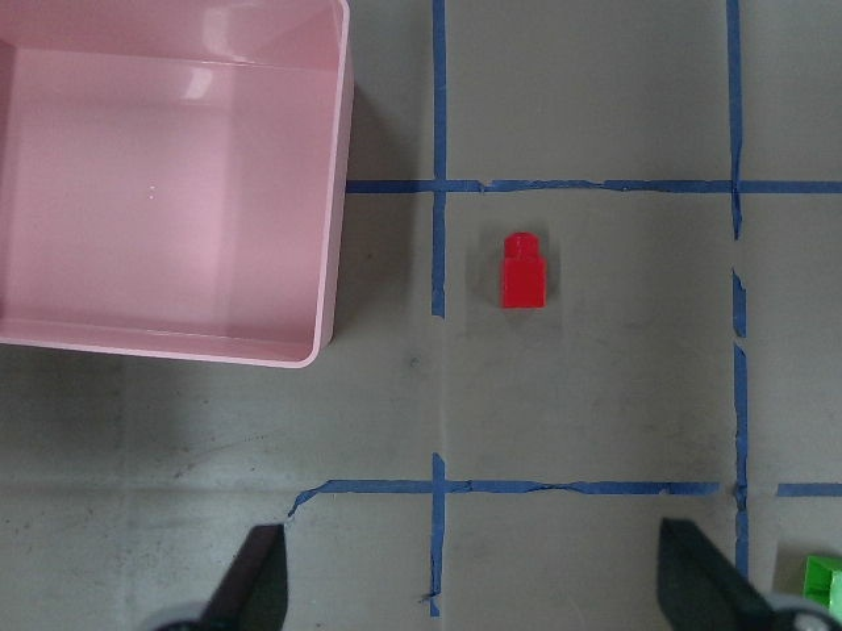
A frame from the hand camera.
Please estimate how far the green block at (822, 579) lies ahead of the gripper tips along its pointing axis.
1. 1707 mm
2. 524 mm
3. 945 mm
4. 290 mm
4. 290 mm
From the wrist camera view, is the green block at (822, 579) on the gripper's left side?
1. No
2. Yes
1. No
